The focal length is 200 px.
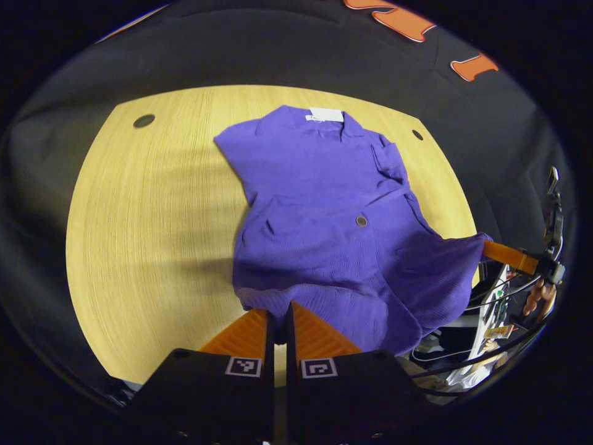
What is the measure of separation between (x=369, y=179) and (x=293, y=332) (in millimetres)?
361

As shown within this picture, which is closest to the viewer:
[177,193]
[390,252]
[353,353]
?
[353,353]

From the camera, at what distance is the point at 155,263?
0.774 ft

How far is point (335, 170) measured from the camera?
36.7 centimetres

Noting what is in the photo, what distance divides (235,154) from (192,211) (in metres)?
0.139

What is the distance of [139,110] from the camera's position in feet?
1.019

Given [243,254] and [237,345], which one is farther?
[243,254]

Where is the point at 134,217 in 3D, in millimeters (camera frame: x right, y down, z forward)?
(-265, -11, 245)

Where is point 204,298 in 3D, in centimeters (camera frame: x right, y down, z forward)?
(-13.1, 12.4, 24.2)

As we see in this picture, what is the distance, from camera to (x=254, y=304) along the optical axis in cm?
13.2

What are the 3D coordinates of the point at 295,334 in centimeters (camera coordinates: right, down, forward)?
(0.1, 7.3, 9.7)

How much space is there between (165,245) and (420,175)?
60.8cm

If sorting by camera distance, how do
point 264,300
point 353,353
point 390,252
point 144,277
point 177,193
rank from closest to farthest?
point 353,353
point 264,300
point 144,277
point 177,193
point 390,252

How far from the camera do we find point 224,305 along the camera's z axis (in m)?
0.247

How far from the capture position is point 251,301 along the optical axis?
5.24 inches

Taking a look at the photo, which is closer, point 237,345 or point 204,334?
point 237,345

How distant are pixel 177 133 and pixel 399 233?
0.509 metres

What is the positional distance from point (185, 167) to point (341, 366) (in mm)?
368

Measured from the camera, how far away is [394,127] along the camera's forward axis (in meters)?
0.514

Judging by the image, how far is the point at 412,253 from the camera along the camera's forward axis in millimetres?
331

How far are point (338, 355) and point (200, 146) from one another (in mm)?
401

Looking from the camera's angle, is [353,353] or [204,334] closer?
[353,353]

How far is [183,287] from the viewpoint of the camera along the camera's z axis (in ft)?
0.782
